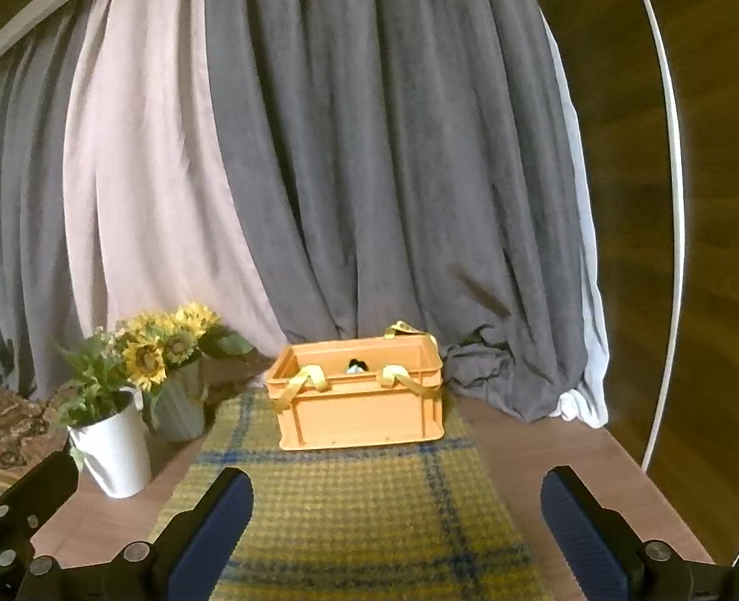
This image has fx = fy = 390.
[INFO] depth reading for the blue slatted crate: no blue slatted crate in view
[INFO] estimated depth of the spot at pixel (471, 186): 659 mm
